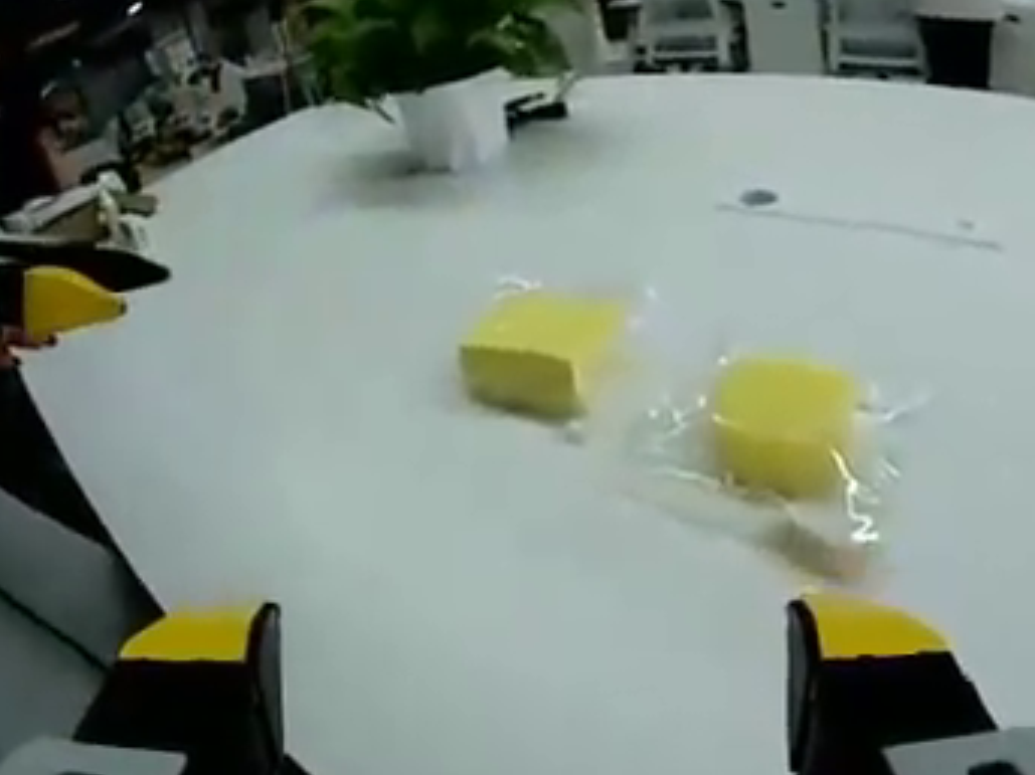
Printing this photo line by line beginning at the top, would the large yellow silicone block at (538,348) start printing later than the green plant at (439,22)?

Yes.

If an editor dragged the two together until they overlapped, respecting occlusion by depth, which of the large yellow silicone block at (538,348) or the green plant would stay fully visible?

The large yellow silicone block.

